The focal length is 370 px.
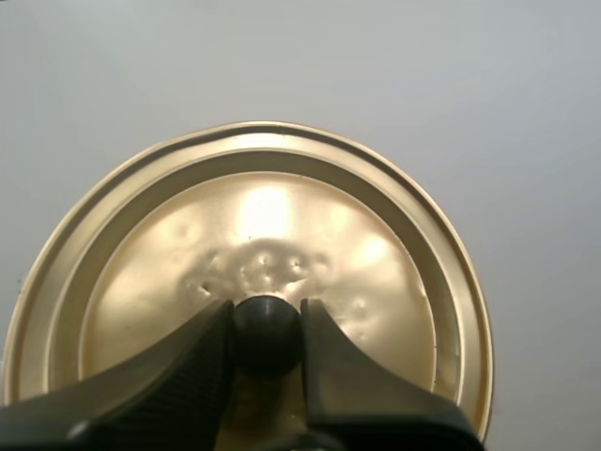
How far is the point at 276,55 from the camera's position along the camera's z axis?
0.826 ft

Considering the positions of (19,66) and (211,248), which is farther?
(19,66)

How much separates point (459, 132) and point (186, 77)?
7.32 inches

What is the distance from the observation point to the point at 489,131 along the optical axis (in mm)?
249

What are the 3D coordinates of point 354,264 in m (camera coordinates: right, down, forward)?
(0.019, 0.016, 0.145)

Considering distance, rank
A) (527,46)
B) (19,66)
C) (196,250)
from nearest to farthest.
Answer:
(196,250) < (19,66) < (527,46)

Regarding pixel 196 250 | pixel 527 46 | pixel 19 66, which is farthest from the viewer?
pixel 527 46

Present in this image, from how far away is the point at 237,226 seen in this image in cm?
14.5

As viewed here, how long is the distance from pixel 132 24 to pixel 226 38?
0.064m

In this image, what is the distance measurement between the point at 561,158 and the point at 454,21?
13.1 cm

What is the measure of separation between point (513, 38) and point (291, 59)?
0.175 m

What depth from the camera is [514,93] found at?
0.262m

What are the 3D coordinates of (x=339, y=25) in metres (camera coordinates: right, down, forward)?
(0.024, -0.146, 0.266)

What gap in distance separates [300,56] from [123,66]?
4.61 inches

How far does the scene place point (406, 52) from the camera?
0.264 m

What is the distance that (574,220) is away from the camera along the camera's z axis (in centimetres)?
23.3

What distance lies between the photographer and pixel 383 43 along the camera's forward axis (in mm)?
265

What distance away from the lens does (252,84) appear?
0.794ft

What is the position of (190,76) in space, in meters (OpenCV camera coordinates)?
(-0.077, -0.097, 0.239)

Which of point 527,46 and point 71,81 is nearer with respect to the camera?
point 71,81

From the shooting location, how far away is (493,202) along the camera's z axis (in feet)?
0.759

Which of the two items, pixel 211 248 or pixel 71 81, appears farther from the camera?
pixel 71 81

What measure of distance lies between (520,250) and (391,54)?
0.160m
